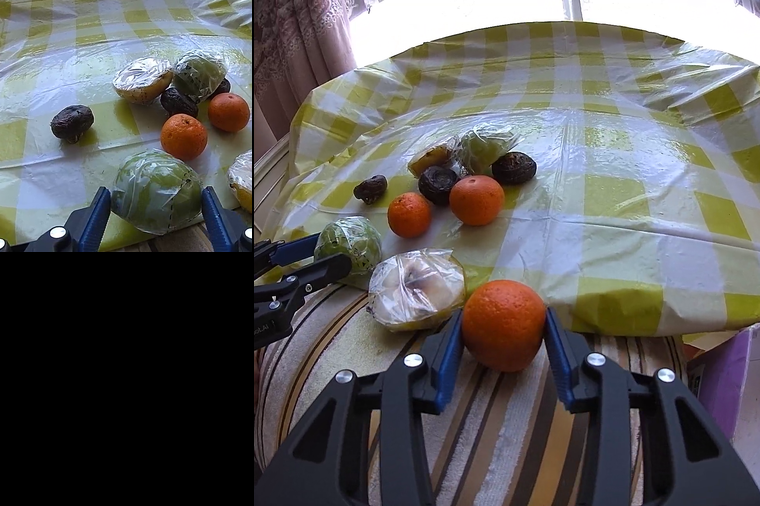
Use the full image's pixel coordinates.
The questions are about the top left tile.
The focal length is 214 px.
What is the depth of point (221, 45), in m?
0.36
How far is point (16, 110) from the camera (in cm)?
21.0
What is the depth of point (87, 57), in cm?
29.7
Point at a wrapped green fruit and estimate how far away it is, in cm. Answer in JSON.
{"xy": [157, 192], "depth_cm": 10.6}
